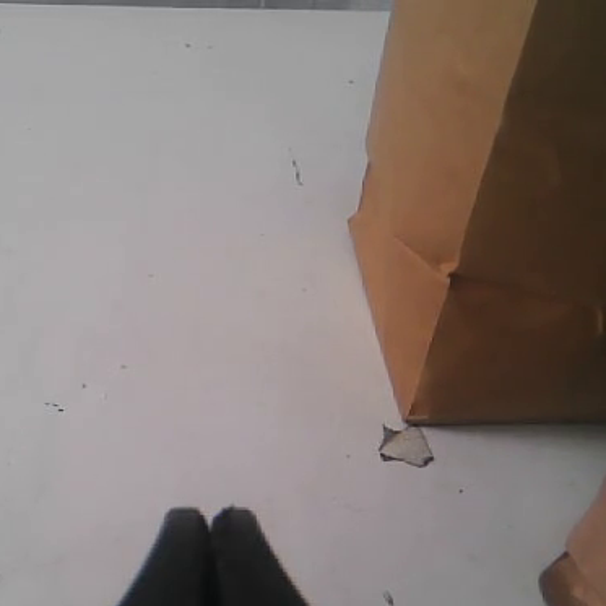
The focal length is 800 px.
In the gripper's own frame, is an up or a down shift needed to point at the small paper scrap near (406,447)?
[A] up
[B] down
[B]
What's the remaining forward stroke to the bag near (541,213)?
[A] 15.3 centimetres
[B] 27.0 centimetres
[A]
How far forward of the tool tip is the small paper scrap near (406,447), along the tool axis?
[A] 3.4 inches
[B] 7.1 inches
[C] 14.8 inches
[B]
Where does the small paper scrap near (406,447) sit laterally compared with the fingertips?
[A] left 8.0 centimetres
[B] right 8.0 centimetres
[B]
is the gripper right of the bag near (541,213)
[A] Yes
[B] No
[B]
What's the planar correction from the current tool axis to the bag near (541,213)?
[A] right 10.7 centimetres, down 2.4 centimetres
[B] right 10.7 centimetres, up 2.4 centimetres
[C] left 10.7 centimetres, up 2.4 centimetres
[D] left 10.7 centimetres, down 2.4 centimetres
[B]
